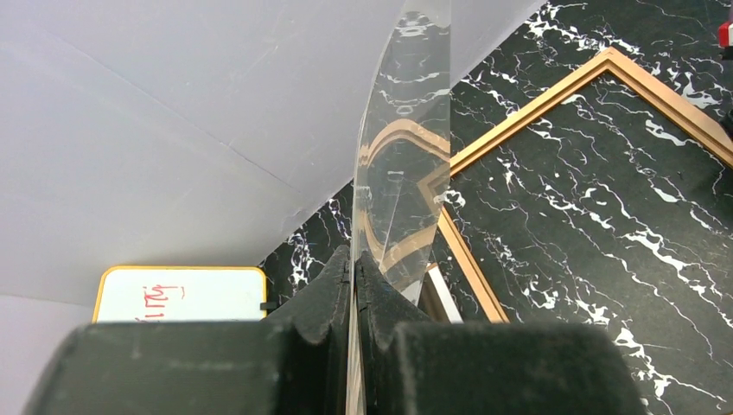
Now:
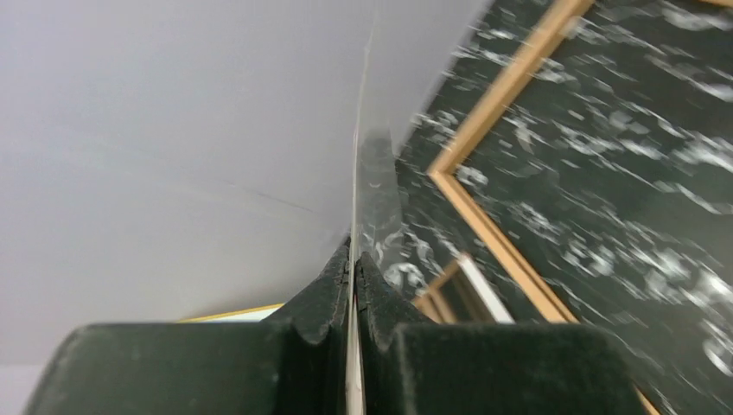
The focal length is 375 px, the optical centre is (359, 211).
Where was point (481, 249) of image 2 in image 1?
[448, 263]
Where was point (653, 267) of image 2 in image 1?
[585, 311]
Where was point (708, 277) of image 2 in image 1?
[620, 326]
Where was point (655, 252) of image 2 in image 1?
[589, 300]
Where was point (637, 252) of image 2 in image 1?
[576, 297]
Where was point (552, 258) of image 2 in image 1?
[509, 285]
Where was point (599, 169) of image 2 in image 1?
[562, 222]
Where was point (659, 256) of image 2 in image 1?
[591, 303]
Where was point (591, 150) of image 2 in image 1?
[559, 206]
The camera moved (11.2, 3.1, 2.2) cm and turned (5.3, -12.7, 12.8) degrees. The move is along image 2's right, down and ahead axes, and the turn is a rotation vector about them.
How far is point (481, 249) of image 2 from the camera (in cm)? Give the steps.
In image 1: (448, 263)
Lens distortion: small
Corrected for the turn = (448, 263) rotated by (-5.3, 12.7, -12.8) degrees = (559, 272)
Shift in x = 559 - 481 = 78 px
Pixels from centre = 559 - 359 = 200 px
Depth = (focal length * move right - pixels from centre * move ahead) / shift = (375 * 11.2 - 200 * 2.2) / 78 = (4200 - 440) / 78 = 3760 / 78 = 48.2 cm
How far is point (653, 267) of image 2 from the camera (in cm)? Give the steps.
In image 1: (585, 311)
Lens distortion: small
Corrected for the turn = (585, 311) rotated by (-5.3, 12.7, -12.8) degrees = (753, 297)
Shift in x = 753 - 653 = 100 px
Pixels from centre = 753 - 359 = 394 px
Depth = (focal length * move right - pixels from centre * move ahead) / shift = (375 * 11.2 - 394 * 2.2) / 100 = (4200 - 866.8) / 100 = 3333.2 / 100 = 33.3 cm
